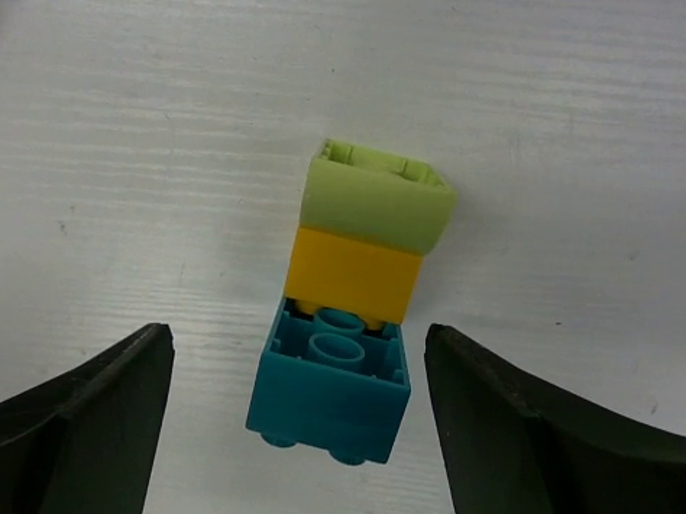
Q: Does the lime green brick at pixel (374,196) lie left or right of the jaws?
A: Relative to the gripper, the lime green brick at pixel (374,196) is on the right.
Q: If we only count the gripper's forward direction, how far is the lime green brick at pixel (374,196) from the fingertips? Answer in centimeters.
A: Only counting the approach direction, the lime green brick at pixel (374,196) is forward of the fingertip plane by 1.0 centimeters.
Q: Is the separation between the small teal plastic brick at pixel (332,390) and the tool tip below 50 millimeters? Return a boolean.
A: True
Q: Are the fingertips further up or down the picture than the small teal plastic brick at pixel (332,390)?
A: The fingertips are further up in the picture.
